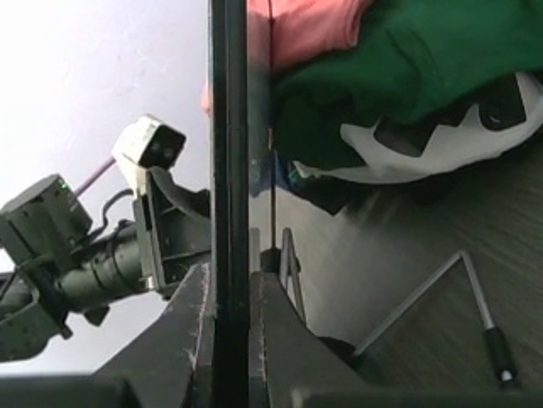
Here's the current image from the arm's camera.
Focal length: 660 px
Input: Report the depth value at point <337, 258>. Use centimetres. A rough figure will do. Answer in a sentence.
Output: Point <337, 258> sits 57 centimetres from the camera.
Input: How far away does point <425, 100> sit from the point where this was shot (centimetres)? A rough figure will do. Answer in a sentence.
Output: The distance from the camera to point <425, 100> is 35 centimetres.
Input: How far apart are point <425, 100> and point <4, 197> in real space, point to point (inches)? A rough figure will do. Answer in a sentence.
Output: The distance of point <425, 100> from point <4, 197> is about 28 inches.
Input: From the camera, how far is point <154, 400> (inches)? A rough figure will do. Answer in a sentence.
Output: In camera coordinates, point <154, 400> has a depth of 3 inches.
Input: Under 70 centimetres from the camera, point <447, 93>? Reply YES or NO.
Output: YES
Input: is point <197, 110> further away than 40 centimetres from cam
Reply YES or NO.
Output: YES
